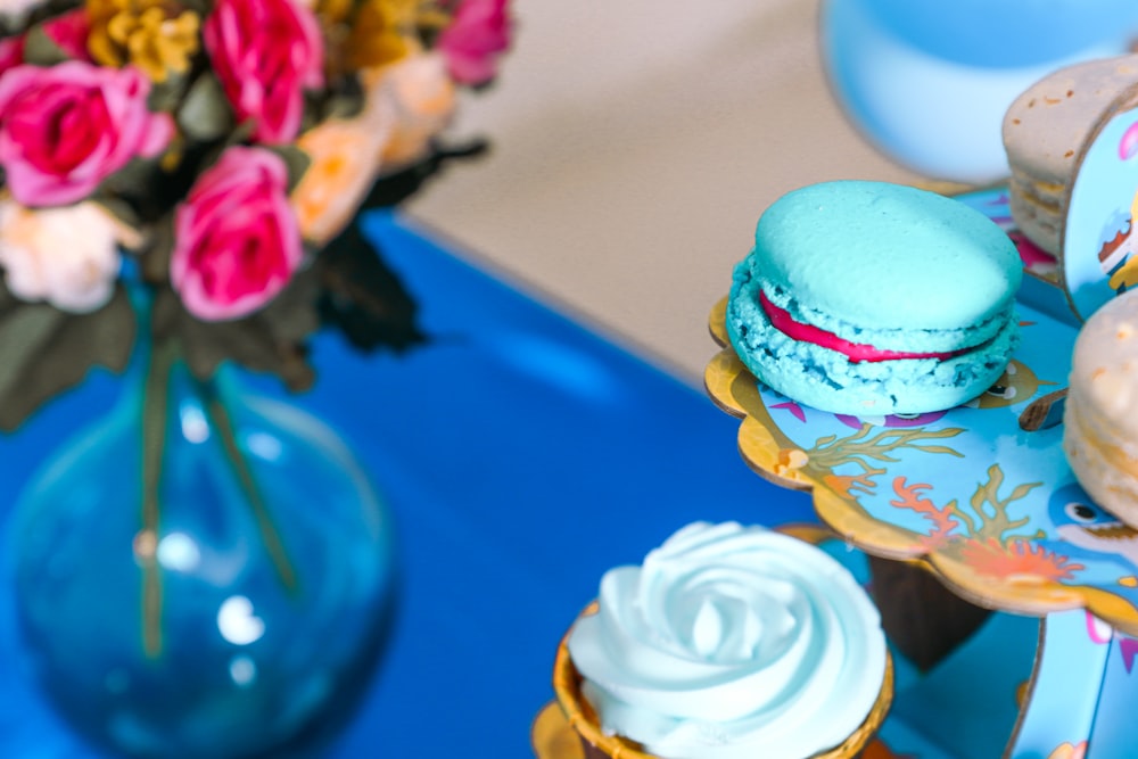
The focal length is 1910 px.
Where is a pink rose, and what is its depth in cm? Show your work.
Location: (236, 236)
Endpoints: (213, 320), (258, 149)
Span in pixels = sqrt((258 - 213)^2 + (320 - 149)^2) = 177 px
True span ≈ 3.8 cm
Distance = focal length * true span / span in pixels = 1910 * 3.8 / 177 = 41.0 cm
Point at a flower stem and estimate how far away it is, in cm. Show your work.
Location: (153, 488)
Endpoints: (148, 657), (159, 343)
Span in pixels = sqrt((159 - 148)^2 + (657 - 343)^2) = 314 px
True span ≈ 8.1 cm
Distance = focal length * true span / span in pixels = 1910 * 8.1 / 314 = 49.3 cm
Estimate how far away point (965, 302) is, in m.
0.33
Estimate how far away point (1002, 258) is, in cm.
33.5
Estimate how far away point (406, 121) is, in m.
0.46
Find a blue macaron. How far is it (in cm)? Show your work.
Location: (875, 299)
Endpoints: (732, 295), (1014, 304)
Span in pixels = sqrt((1014 - 732)^2 + (304 - 295)^2) = 282 px
True span ≈ 4.9 cm
Distance = focal length * true span / span in pixels = 1910 * 4.9 / 282 = 33.2 cm
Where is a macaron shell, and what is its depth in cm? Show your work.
Location: (858, 378)
Endpoints: (731, 341), (990, 385)
Span in pixels = sqrt((990 - 731)^2 + (385 - 341)^2) = 263 px
True span ≈ 4.6 cm
Distance = focal length * true span / span in pixels = 1910 * 4.6 / 263 = 33.4 cm
